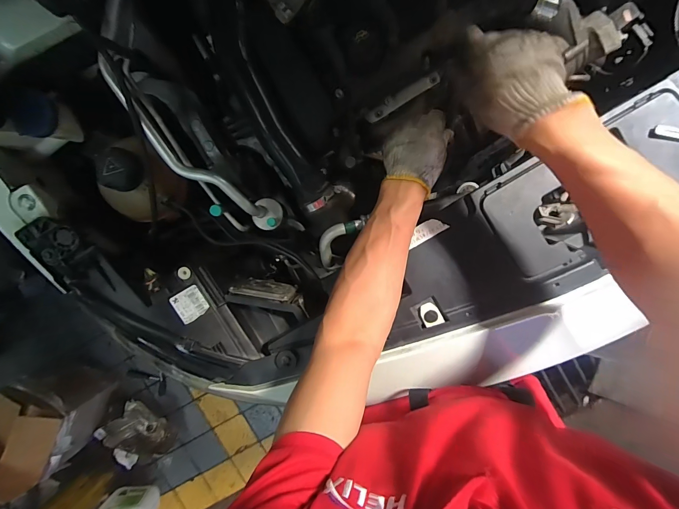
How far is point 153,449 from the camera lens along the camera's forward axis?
1258mm

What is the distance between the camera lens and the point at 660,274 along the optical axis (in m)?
0.30

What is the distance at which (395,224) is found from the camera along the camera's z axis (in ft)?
1.47

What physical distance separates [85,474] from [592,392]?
1.95 metres

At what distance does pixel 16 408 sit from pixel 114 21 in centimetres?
112.0

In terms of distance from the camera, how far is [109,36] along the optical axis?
0.43m

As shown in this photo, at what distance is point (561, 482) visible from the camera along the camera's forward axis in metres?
0.25

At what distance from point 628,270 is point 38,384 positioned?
148.7 cm

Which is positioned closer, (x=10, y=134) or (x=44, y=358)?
(x=10, y=134)

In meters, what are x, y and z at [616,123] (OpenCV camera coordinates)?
(0.390, -0.185, 0.470)

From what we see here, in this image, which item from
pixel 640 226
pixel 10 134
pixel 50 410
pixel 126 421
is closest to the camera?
pixel 640 226

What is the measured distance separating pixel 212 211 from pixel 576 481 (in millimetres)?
522

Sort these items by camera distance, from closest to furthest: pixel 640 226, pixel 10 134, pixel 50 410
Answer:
pixel 640 226, pixel 10 134, pixel 50 410

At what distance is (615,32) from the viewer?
1.530 ft

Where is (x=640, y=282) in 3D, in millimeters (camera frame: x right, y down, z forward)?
(290, 27, 322)

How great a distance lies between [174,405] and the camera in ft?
4.32

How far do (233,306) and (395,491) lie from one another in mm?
369

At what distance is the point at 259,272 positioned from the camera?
702 mm

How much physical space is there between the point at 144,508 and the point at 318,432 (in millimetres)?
1307

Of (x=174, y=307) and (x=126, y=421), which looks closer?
(x=174, y=307)

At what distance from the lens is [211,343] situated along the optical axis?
499 mm

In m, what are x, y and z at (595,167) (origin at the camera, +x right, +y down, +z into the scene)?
(0.235, -0.080, 0.306)

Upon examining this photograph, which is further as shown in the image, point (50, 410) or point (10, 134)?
point (50, 410)
